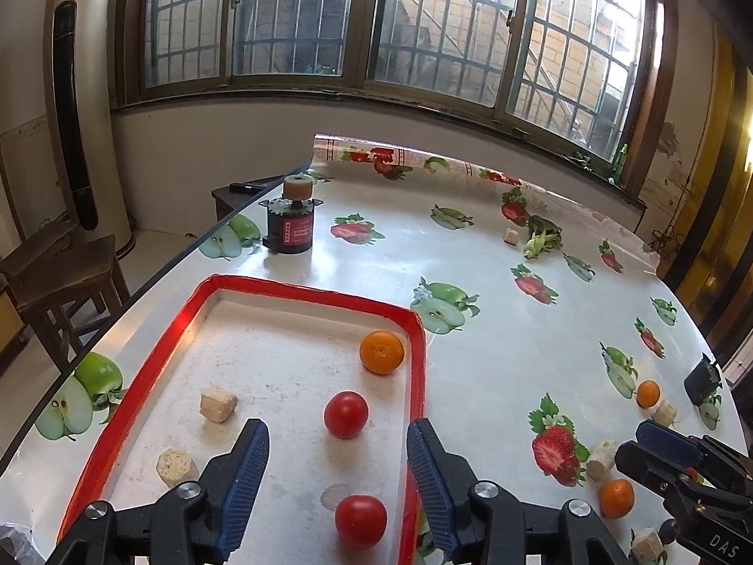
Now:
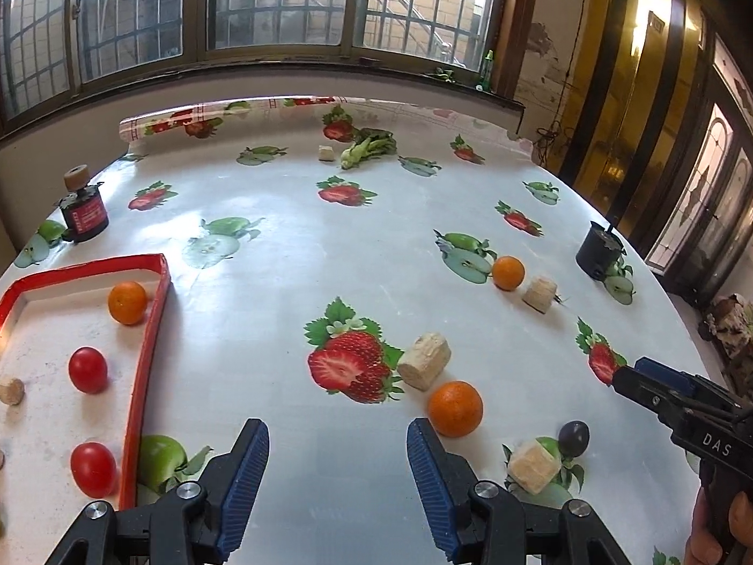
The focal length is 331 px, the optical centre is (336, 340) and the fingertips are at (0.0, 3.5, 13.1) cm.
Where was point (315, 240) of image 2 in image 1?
[525, 332]
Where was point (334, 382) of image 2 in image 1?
[548, 466]
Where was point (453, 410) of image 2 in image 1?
[619, 500]
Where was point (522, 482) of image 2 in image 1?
[640, 555]
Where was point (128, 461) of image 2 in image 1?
[411, 522]
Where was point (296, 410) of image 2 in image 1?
[526, 485]
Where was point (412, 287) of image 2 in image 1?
[591, 394]
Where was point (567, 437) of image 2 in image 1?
[666, 529]
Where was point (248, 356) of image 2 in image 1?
[491, 432]
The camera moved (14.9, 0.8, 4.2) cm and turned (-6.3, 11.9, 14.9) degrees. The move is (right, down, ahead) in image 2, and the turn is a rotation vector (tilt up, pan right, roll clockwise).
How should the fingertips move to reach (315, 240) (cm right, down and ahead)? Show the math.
In image 1: (525, 332)
Lens distortion: too large to triangulate
Depth by eye: about 32.5 cm
Right of the camera: about -2.2 cm
Down from the camera: about -10.2 cm
Offset = (right, down, depth) - fingertips = (-2.2, -10.2, 32.5) - (0.0, 3.5, 13.1) = (-2.2, -13.7, 19.4) cm
Between the fingers? no
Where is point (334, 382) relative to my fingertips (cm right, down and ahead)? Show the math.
In image 1: (548, 466)
Lens distortion: too large to triangulate
Depth by eye: about 22.5 cm
Right of the camera = (x - centre x) * depth / focal length = (334 - 336) * 22.5 / 331 = -0.1 cm
Down from the camera = (y - centre y) * depth / focal length = (382 - 340) * 22.5 / 331 = 2.9 cm
Offset = (right, down, depth) - fingertips = (-0.1, 2.9, 22.5) - (0.0, 3.5, 13.1) = (-0.1, -0.6, 9.4) cm
Between the fingers? no
